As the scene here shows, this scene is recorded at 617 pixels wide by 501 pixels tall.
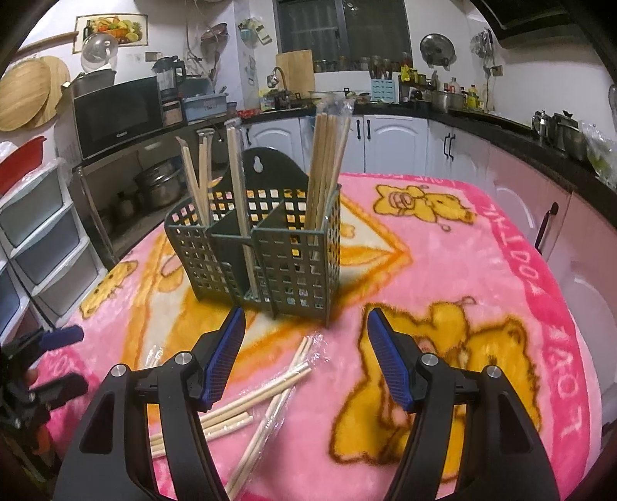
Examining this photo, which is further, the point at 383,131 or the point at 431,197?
the point at 383,131

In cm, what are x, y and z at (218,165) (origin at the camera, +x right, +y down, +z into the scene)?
(-64.5, -65.0, 158.3)

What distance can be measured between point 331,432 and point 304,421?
0.079ft

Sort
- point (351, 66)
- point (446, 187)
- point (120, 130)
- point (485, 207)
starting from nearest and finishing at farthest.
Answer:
point (485, 207), point (446, 187), point (120, 130), point (351, 66)

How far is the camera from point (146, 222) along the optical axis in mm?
897

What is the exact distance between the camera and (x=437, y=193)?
476 millimetres

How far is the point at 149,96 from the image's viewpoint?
657mm

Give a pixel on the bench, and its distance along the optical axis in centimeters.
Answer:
(501,246), 29.7 centimeters

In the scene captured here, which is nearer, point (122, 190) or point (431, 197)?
point (431, 197)

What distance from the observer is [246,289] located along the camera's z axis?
25.7 centimetres

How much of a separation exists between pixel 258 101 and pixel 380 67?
110.0 cm

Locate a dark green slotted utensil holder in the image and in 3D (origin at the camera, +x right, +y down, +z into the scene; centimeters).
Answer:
(269, 254), at (-3.1, 0.1, 20.3)

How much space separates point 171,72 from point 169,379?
4.640ft

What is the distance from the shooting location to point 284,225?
0.253m

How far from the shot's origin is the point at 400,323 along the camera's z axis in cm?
22.2

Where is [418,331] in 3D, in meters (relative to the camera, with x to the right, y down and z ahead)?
(0.114, 0.079, 0.211)

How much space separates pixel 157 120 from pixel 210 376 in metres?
1.087

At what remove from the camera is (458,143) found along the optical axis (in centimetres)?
75.8

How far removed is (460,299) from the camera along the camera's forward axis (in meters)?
0.232
